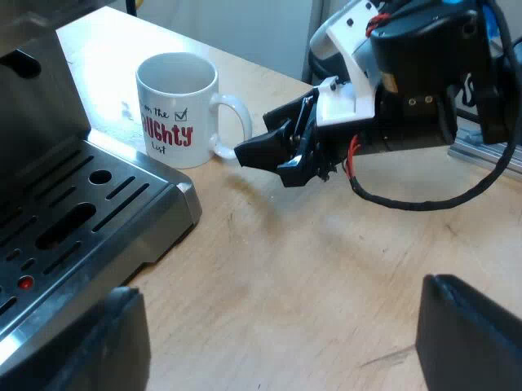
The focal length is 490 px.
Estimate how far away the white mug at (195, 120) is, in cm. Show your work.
Real size ≈ 11.5 cm
Edge pixels: (186, 53), (202, 163)
Size in pixels = √((202 − 186)² + (163 − 53)²) = 111 px
Distance = focal length × real size ÷ size in pixels = 490 × 11.5 ÷ 111 = 50.8 cm
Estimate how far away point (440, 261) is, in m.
0.47
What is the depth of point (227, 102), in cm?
48.5
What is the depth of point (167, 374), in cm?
37.3
